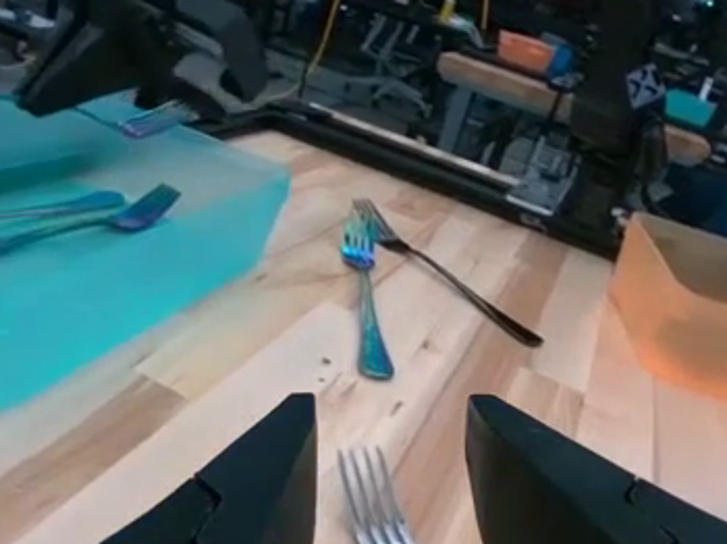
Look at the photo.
Which vertical direction in the frame gets the orange-handled fork @ x=387, y=540 over to the dark fork @ x=387, y=237?

up

From the camera's point of view, does the dark fork @ x=387, y=237 need to move closer or farther to get to the orange-handled fork @ x=387, y=540?

closer

